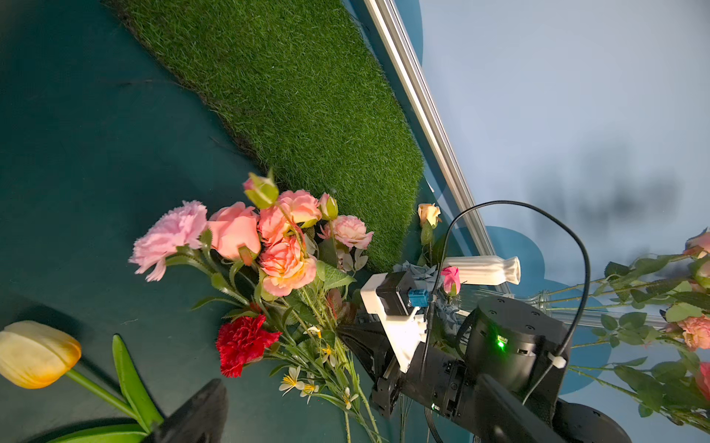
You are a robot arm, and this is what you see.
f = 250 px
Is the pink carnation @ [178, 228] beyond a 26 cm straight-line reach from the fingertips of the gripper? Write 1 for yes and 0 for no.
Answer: 0
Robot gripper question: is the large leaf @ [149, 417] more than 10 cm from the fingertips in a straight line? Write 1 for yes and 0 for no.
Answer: 1
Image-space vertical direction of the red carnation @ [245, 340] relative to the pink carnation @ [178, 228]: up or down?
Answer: down
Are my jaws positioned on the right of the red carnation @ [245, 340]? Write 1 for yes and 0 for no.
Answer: 1
